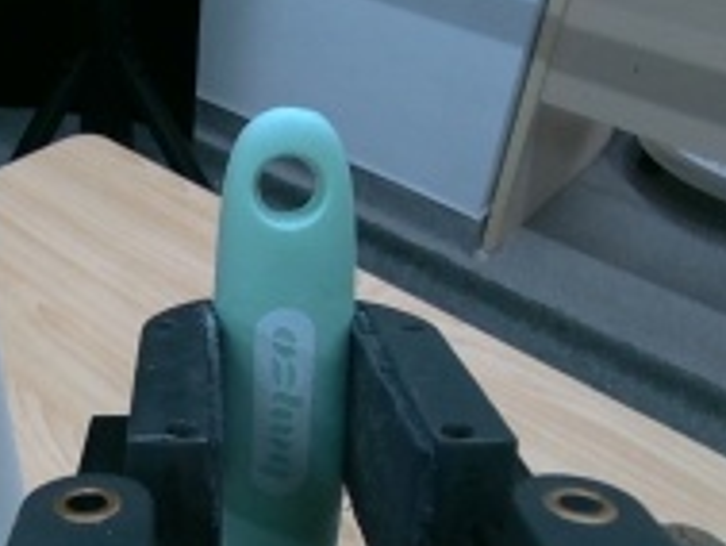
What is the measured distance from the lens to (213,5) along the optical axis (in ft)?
5.775

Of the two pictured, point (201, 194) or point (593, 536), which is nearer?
point (593, 536)

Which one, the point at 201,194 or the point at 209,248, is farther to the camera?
the point at 201,194

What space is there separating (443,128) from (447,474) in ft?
5.094

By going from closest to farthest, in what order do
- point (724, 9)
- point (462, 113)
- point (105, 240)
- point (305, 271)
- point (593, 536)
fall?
point (593, 536)
point (305, 271)
point (105, 240)
point (724, 9)
point (462, 113)

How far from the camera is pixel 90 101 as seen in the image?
4.892ft

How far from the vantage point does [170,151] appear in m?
1.538

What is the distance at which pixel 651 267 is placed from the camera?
171.1cm

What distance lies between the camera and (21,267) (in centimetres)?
54.6

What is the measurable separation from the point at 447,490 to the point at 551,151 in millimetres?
1681

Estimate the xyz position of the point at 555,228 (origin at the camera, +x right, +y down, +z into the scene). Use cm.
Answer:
(37.3, -8.6, 177.7)

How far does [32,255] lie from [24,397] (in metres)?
0.140

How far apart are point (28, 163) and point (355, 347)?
2.036ft

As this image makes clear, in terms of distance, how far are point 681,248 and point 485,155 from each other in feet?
1.564

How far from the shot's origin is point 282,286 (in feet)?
0.315

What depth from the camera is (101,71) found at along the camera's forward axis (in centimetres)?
144.2

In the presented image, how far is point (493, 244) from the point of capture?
1668 mm

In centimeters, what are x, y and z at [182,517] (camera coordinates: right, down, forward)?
(-1.6, 2.2, 7.3)

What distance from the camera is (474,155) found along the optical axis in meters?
1.590

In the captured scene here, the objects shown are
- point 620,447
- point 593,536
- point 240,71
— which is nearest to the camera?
point 593,536

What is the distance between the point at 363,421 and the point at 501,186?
152.6 centimetres

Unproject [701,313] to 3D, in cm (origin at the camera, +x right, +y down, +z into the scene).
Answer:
(58.9, 7.5, 161.3)
